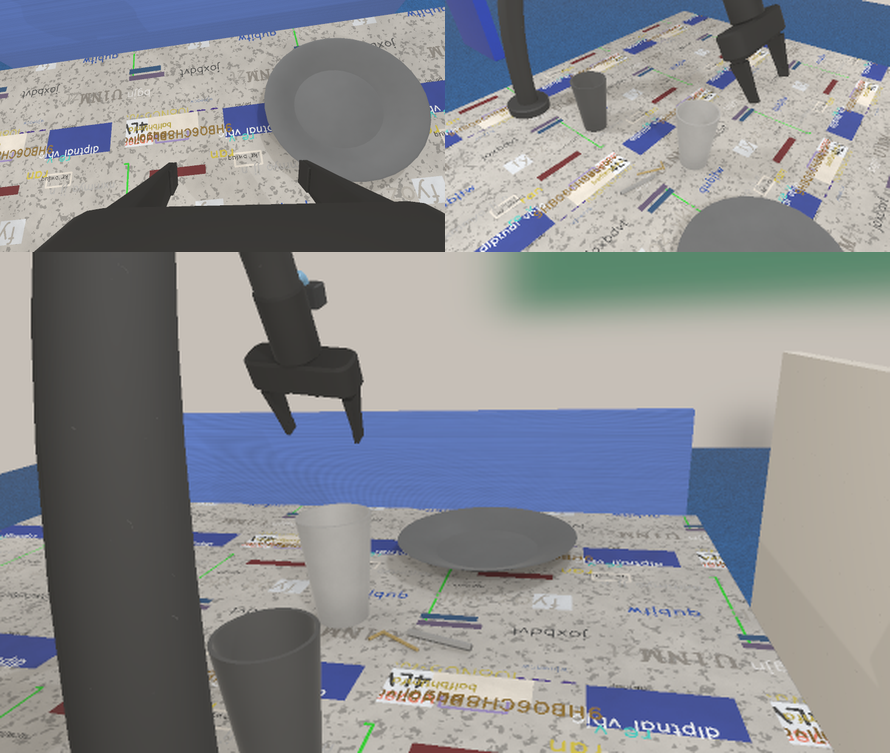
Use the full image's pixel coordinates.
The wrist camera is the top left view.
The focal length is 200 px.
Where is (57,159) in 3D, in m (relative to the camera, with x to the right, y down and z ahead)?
(-0.276, 0.058, 0.344)

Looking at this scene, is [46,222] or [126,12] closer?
[46,222]

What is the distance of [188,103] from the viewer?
1.160 feet

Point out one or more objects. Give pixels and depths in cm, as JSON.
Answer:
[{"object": "plate", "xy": [348, 109], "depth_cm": 31.7}]

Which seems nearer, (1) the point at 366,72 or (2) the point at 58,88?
(1) the point at 366,72

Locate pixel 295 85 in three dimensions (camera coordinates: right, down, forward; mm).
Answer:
(123, -66, 337)

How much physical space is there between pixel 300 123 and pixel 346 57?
14.2cm

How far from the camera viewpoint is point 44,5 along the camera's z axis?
448 millimetres

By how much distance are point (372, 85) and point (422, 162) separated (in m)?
0.13

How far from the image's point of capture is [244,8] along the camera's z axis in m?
0.50

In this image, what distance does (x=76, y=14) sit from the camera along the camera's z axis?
18.74 inches

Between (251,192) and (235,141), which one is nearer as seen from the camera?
(251,192)

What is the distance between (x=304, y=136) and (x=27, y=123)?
48.6 cm

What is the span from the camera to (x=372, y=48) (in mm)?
327

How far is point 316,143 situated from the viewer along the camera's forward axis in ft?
0.99

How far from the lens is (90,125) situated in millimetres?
359

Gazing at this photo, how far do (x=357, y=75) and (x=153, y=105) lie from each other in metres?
0.35

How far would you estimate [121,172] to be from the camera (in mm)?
325
